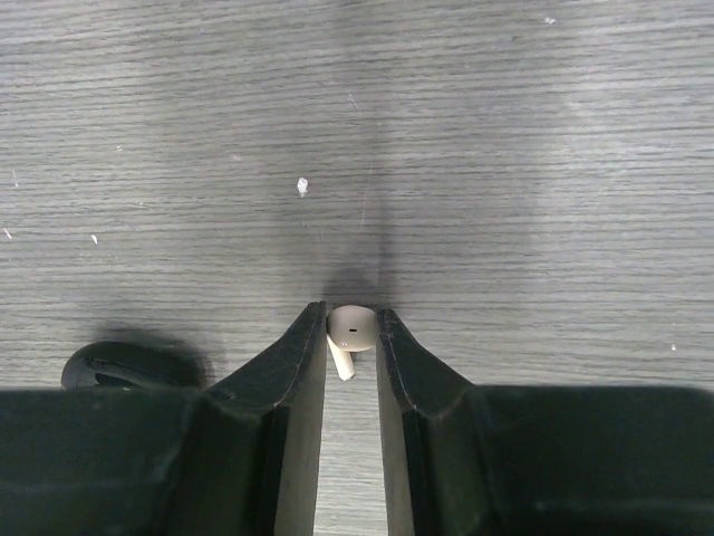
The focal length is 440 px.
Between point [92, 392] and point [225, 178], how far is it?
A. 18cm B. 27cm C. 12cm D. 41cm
C

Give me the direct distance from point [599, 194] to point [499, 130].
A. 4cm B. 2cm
A

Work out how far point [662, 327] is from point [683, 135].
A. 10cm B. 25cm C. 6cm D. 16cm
C

